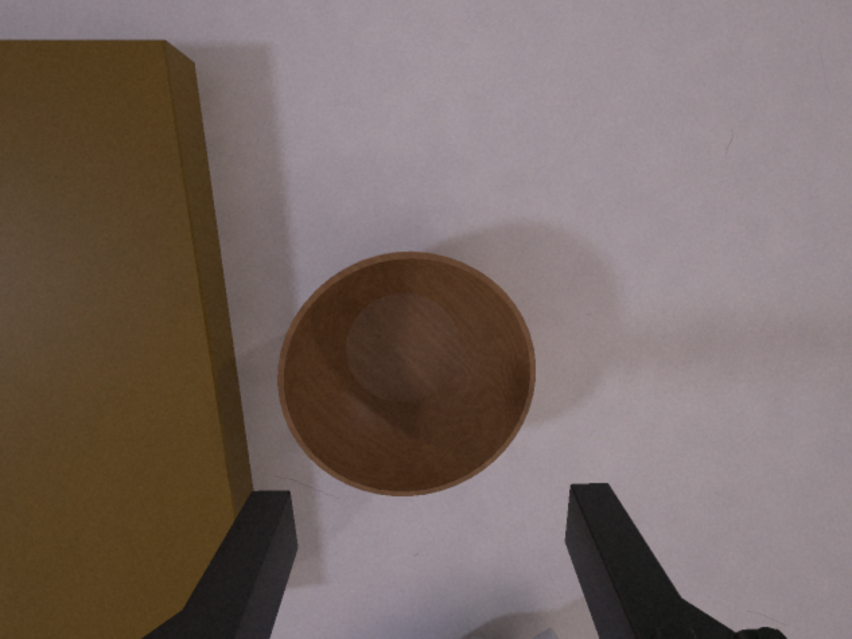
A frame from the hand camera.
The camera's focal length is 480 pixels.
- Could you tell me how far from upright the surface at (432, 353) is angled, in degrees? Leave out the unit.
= 90
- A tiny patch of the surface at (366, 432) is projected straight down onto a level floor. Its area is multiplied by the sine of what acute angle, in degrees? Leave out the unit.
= 33
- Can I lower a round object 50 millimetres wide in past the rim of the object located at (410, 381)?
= yes
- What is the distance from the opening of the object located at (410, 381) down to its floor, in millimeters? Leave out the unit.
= 40
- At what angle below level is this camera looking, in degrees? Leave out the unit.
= 75
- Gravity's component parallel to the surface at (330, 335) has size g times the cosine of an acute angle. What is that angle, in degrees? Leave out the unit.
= 41
